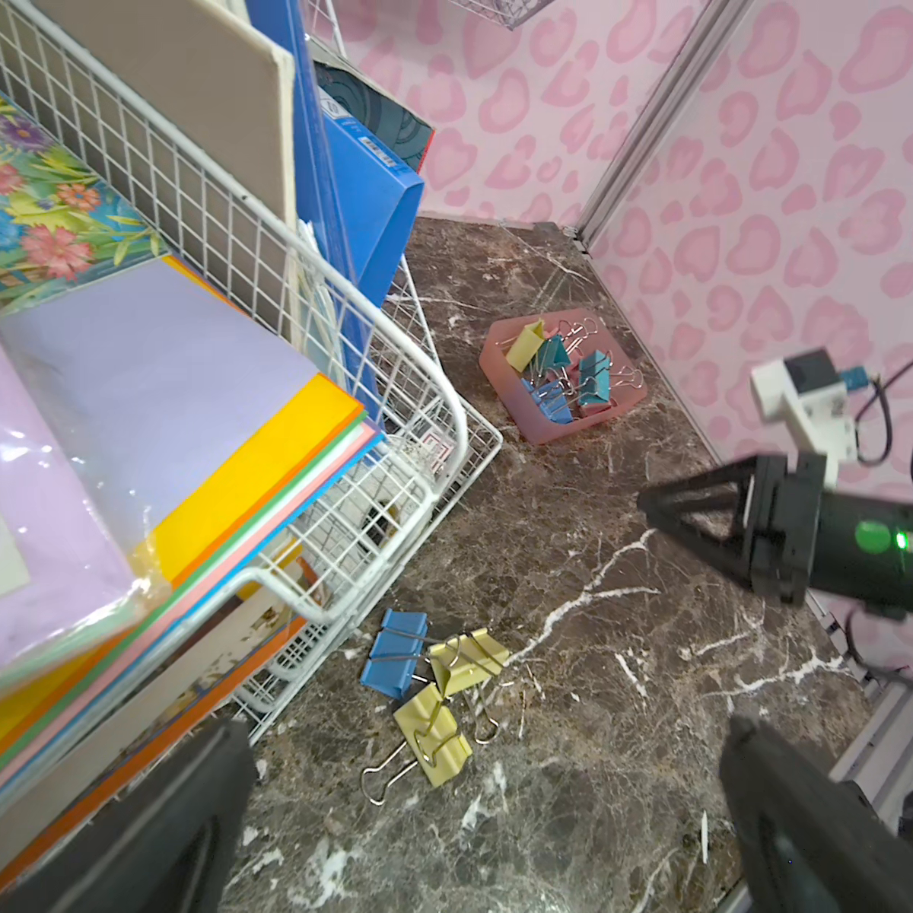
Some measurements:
Input: In the picture from the camera on the wrist, what's the up/down difference between the marble and the gripper's direction line? Use cm. Use signs: + is up.
Output: -29
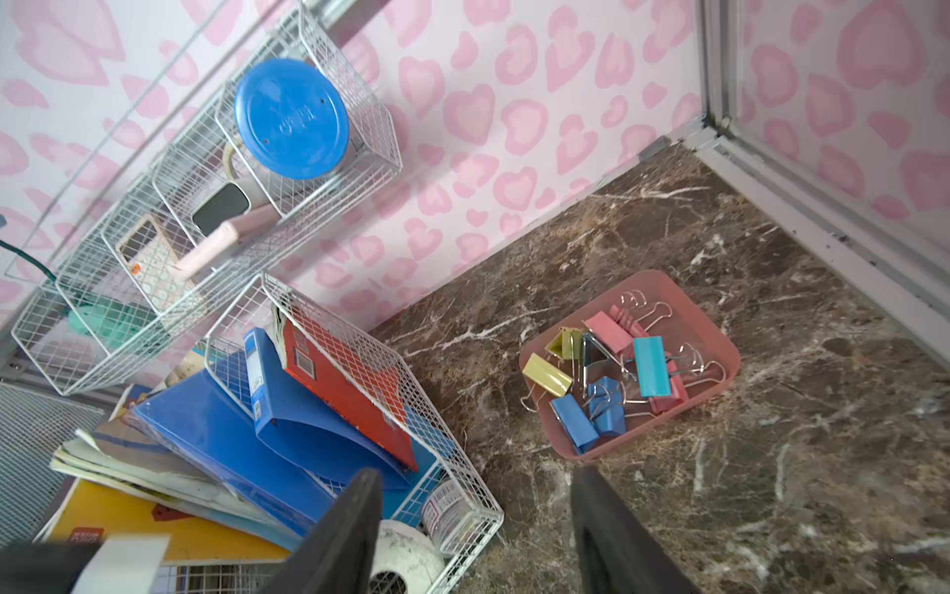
Input: In the picture from the camera on the wrist, what's the up/down difference between the tape roll at [407, 555] and the gripper's direction line? Use cm. Count up as positive.
Output: -27
